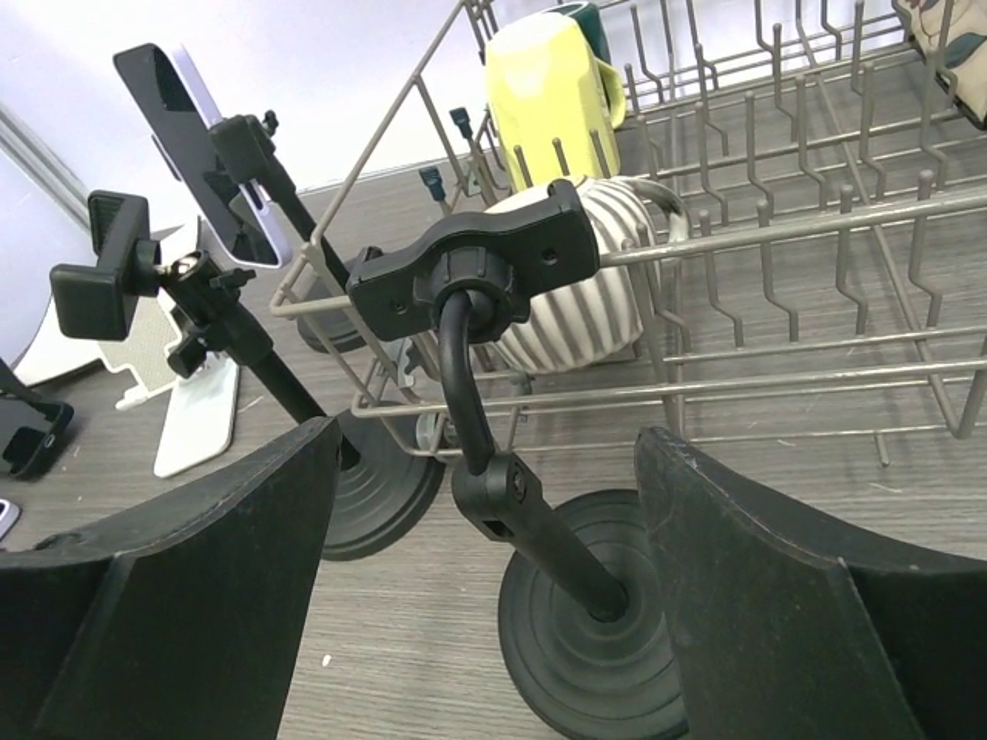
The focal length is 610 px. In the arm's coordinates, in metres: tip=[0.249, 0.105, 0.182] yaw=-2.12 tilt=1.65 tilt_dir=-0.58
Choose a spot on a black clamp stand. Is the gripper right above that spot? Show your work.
Black clamp stand: at (583, 639)
Spot straight below the gripper: (513, 487)
Offset right in the picture ≈ -0.016 m (as if seen from straight overhead; perspective puts the point's pixel right of the landing spot)
Offset up in the picture ≈ 0.008 m (as if seen from straight overhead; perspective puts the point's pixel below the landing spot)
Picture right, in the arm's axes = (cos(yaw), sin(yaw)) = (cos(-2.12), sin(-2.12)) = (-0.522, -0.853)
Picture up, in the arm's axes = (-sin(yaw), cos(yaw)) = (0.853, -0.522)
Move = offset right * picture right + offset up * picture up = -0.016 * (-0.522, -0.853) + 0.008 * (0.853, -0.522) = (0.015, 0.009) m
New position = tip + move = (0.249, 0.105) + (0.015, 0.009) = (0.264, 0.114) m
Length of the move = sqrt(0.015^2 + 0.009^2) = 0.017 m
Lined up (within 0.02 m)? 0.017 < 0.02, so yes
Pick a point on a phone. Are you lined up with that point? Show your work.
Phone: at (162, 80)
Spot straight below the gripper: (513, 487)
Offset right in the picture ≈ -0.183 m
Offset up in the picture ≈ 0.267 m
Picture right, in the arm's axes = (cos(yaw), sin(yaw)) = (cos(-2.12), sin(-2.12)) = (-0.522, -0.853)
Picture up, in the arm's axes = (-sin(yaw), cos(yaw)) = (0.853, -0.522)
Move = offset right * picture right + offset up * picture up = -0.183 * (-0.522, -0.853) + 0.267 * (0.853, -0.522) = (0.323, 0.017) m
New position = tip + move = (0.249, 0.105) + (0.323, 0.017) = (0.572, 0.122) m
Length of the move = sqrt(0.323^2 + 0.017^2) = 0.323 m
Lined up (within 0.02 m)? 0.323 >= 0.02, so no
